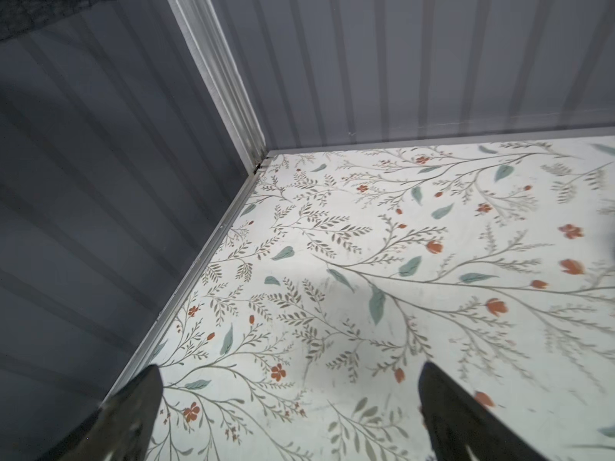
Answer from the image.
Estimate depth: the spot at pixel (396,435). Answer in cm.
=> 19.7
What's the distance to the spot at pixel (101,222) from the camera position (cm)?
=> 30.1
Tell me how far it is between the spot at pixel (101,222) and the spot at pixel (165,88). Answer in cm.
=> 20.3
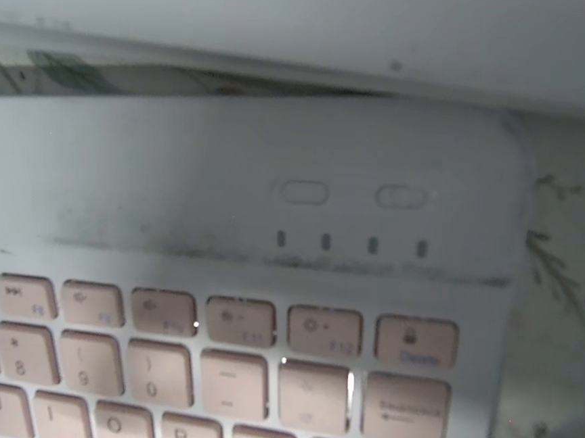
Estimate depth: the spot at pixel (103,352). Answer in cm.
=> 10.0
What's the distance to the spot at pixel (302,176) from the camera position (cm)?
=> 8.3
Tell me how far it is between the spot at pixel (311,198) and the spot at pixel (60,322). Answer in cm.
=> 6.5
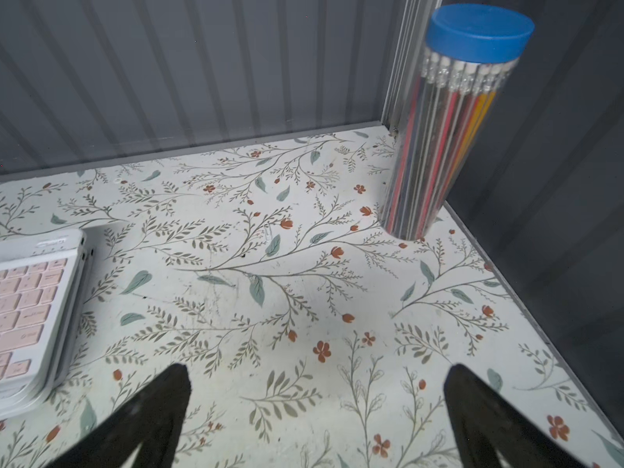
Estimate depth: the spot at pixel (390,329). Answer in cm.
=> 25.9
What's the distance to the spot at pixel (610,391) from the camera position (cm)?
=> 22.7
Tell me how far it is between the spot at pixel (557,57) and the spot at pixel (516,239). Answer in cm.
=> 16.6
